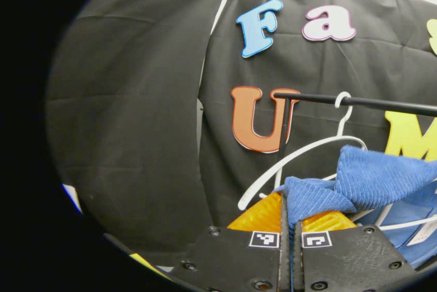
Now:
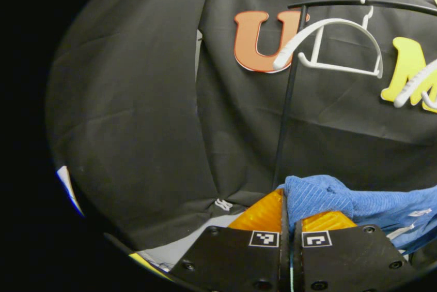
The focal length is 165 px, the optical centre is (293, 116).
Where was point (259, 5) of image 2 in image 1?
[253, 78]
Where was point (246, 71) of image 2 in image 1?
[244, 149]
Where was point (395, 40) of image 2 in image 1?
[387, 113]
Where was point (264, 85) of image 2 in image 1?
[261, 163]
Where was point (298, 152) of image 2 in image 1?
hidden
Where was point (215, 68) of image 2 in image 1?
[216, 141]
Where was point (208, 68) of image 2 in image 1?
[209, 141]
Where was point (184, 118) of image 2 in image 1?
[188, 181]
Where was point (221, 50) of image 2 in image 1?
[220, 125]
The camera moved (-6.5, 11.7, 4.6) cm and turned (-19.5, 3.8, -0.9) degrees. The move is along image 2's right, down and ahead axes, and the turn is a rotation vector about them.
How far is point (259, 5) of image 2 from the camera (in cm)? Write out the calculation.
In image 1: (253, 78)
Lens distortion: too large to triangulate
Depth by eye ≈ 50.0 cm
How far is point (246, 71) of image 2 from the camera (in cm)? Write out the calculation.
In image 1: (244, 149)
Lens distortion: too large to triangulate
Depth by eye ≈ 60.3 cm
